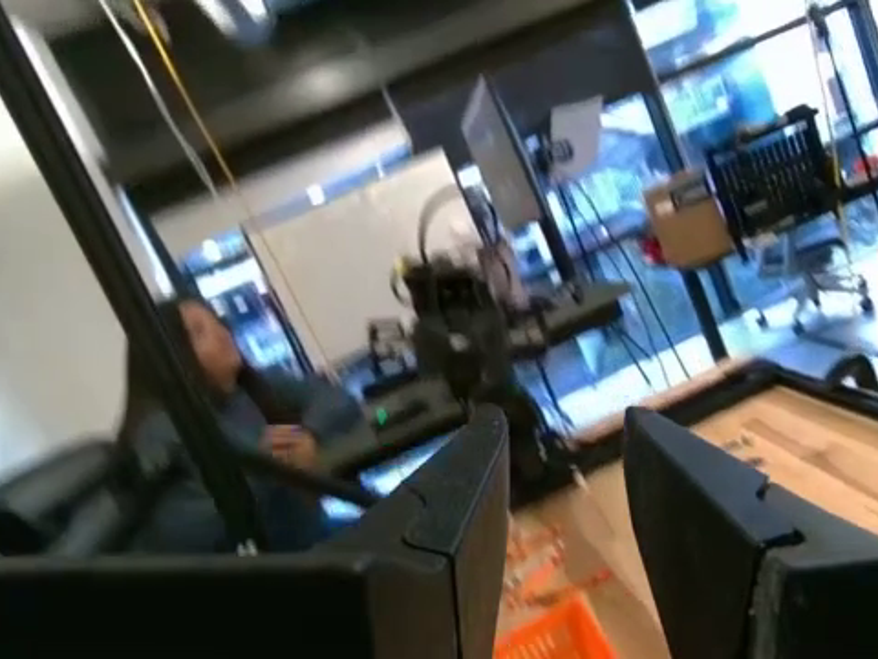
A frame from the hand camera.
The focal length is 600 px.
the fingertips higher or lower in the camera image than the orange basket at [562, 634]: higher
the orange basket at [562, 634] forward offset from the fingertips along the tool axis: 26 centimeters
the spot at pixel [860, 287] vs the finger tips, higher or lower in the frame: higher
